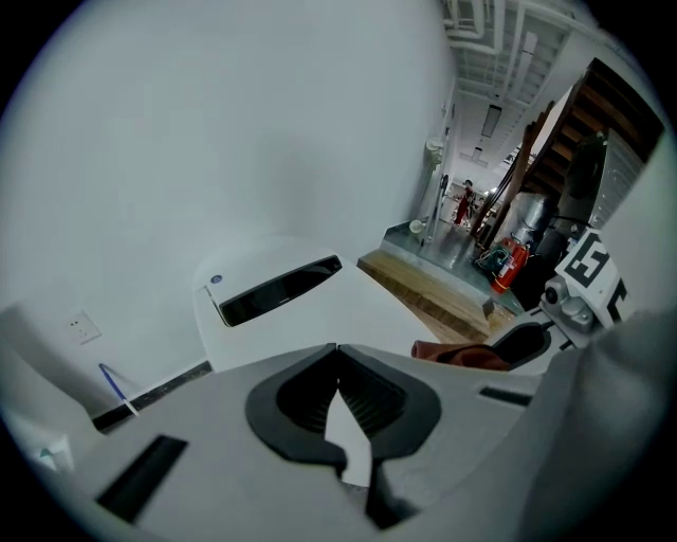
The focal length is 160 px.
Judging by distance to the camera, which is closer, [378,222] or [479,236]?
[378,222]

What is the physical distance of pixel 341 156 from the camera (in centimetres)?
51.2

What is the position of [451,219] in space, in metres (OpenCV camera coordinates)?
(3.244, -1.428, 3.896)

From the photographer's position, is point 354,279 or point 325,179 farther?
point 325,179

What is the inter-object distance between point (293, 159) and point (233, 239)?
10.81 inches

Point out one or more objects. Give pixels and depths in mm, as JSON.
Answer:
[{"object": "toilet", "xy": [317, 318], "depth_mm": 282}]

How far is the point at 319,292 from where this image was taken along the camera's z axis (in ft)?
1.07

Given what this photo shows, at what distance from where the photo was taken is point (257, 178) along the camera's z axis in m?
0.34

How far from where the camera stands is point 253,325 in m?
0.23

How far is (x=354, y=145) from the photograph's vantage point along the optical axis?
0.53m

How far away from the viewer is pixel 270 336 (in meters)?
0.23

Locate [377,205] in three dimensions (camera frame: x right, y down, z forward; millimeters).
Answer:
(246, -395, 936)

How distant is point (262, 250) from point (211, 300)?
0.17 meters

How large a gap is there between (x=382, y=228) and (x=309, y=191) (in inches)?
32.47

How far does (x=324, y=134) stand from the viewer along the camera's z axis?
1.346ft

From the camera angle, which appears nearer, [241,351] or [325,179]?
[241,351]

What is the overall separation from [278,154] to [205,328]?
419 mm

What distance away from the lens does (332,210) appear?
25.04 inches
